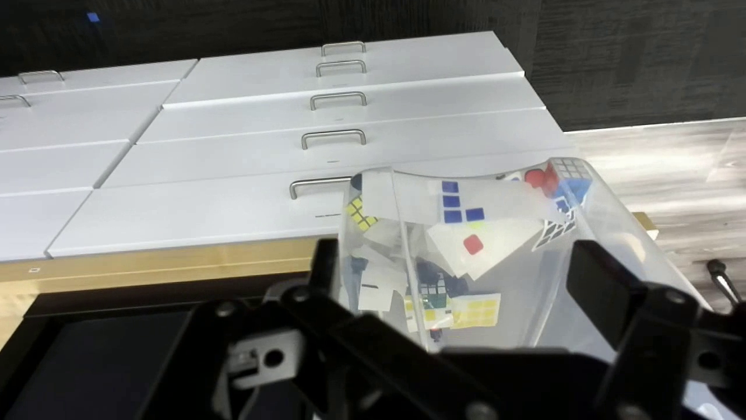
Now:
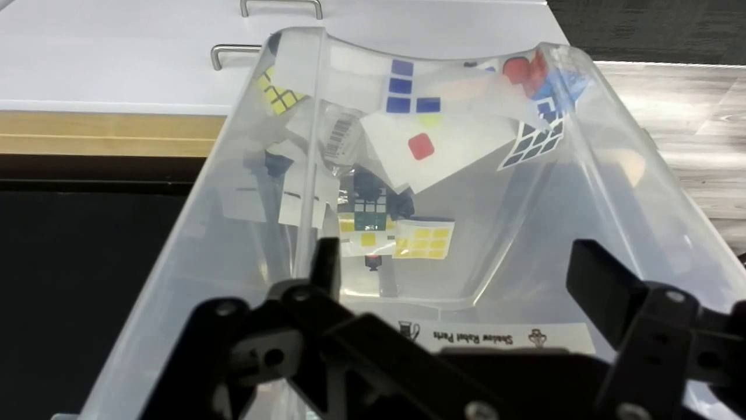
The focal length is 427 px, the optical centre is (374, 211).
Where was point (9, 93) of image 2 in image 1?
[142, 237]
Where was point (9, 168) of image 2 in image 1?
[148, 296]
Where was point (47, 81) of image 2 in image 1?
[167, 223]
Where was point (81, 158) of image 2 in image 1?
[201, 282]
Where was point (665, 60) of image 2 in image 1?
[661, 122]
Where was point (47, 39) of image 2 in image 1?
[159, 187]
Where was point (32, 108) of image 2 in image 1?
[160, 246]
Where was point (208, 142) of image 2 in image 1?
[298, 260]
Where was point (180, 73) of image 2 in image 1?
[266, 205]
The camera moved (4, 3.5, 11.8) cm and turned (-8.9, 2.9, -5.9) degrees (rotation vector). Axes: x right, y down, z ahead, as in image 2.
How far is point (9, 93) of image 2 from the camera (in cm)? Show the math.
In image 1: (142, 237)
Lens distortion: small
Without the rotation = (142, 237) rotated by (8.9, -2.9, 5.9) degrees = (113, 144)
Disparity in x = 113 − 9 = 104 px
Pixels from centre = 113 − 374 = -261 px
Depth = (focal length × move right − pixels from centre × move ahead) / disparity = (427 × 4 − (-261) × 11.8) / 104 = (1708 − (-3079.8)) / 104 = 4787.8 / 104 = 46.0 cm
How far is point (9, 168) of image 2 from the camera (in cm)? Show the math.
In image 1: (148, 296)
Lens distortion: small
Without the rotation = (148, 296) rotated by (8.9, -2.9, 5.9) degrees = (119, 205)
Disparity in x = 119 − 9 = 110 px
Pixels from centre = 119 − 374 = -255 px
Depth = (focal length × move right − pixels from centre × move ahead) / disparity = (427 × 4 − (-255) × 11.8) / 110 = (1708 − (-3009)) / 110 = 4717 / 110 = 42.9 cm
